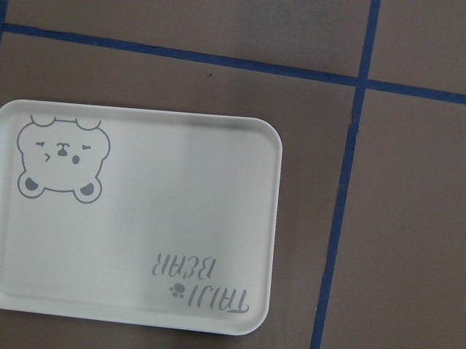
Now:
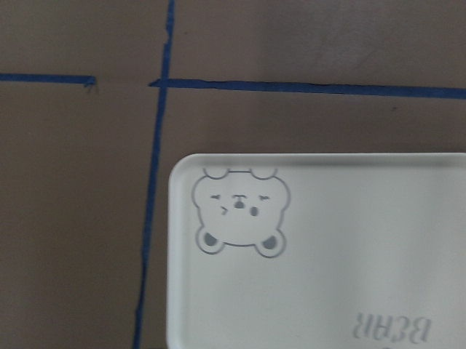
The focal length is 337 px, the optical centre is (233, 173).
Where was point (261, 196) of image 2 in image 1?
[84, 146]
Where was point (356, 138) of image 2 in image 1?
[173, 99]
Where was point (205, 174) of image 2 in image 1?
[32, 121]
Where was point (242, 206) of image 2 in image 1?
[65, 154]
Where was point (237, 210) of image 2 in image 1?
[60, 157]
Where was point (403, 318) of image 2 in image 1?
[194, 258]
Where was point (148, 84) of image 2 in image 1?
out of view
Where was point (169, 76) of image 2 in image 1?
[5, 20]
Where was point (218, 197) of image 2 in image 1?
[43, 144]
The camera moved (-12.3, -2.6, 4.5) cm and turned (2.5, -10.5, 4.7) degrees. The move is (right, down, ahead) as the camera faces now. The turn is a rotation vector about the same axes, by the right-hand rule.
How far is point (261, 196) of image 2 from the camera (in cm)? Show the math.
Match in image 1: (84, 146)
Lens distortion: small
Corrected for the turn = (84, 146) rotated by (-2.5, 10.5, -4.7) degrees = (152, 171)
Parallax in x = 152 - 261 = -109 px
Pixels from centre = 152 - 233 = -81 px
Depth = (focal length * move right - pixels from centre * move ahead) / parallax = (337 * (-12.3) - (-81) * 4.5) / (-109) = (-4145.1 - (-364.5)) / (-109) = -3780.6 / (-109) = 34.7 cm
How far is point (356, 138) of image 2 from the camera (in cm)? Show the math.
Match in image 1: (173, 99)
Lens distortion: small
Corrected for the turn = (173, 99) rotated by (-2.5, 10.5, -4.7) degrees = (230, 118)
Parallax in x = 230 - 356 = -126 px
Pixels from centre = 230 - 233 = -3 px
Depth = (focal length * move right - pixels from centre * move ahead) / parallax = (337 * (-12.3) - (-3) * 4.5) / (-126) = (-4145.1 - (-13.5)) / (-126) = -4131.6 / (-126) = 32.8 cm
